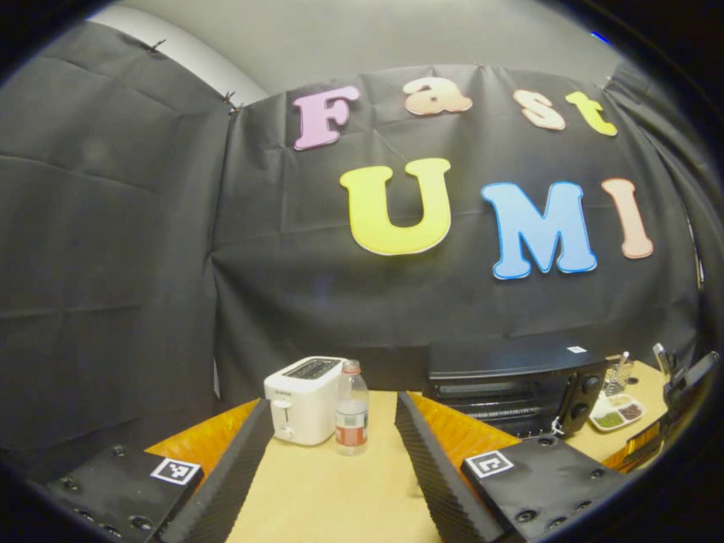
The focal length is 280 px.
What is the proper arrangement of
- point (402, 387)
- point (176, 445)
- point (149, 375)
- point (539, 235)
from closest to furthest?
1. point (176, 445)
2. point (149, 375)
3. point (539, 235)
4. point (402, 387)

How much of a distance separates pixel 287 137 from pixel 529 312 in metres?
1.154

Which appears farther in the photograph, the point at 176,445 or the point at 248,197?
the point at 248,197

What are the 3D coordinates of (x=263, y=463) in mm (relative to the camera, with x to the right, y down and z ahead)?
(-182, 443, 394)

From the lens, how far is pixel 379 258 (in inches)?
31.64

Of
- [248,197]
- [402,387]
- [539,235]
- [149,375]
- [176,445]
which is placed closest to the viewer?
[176,445]

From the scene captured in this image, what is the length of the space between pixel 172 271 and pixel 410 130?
983 millimetres

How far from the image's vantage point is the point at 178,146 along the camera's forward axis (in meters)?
0.737

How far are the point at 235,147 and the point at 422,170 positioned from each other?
804 mm

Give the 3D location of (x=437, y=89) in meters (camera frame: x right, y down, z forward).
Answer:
(0.353, -0.870, 0.878)

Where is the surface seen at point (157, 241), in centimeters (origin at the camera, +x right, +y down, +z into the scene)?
(-61.0, -10.9, 64.8)

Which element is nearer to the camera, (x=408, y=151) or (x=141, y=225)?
(x=141, y=225)

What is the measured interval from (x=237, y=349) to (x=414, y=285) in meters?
0.653

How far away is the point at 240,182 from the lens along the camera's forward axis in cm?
94.1

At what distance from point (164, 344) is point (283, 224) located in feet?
1.966

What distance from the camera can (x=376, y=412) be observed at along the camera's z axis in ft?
2.110

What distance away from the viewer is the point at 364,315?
80.8cm

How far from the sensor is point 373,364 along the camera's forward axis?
0.799 meters

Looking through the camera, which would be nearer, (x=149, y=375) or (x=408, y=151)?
(x=149, y=375)

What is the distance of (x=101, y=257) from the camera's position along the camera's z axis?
0.462 meters

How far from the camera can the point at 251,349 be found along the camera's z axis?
857mm

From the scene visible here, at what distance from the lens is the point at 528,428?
1.314 ft

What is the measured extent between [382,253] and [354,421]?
52.5cm
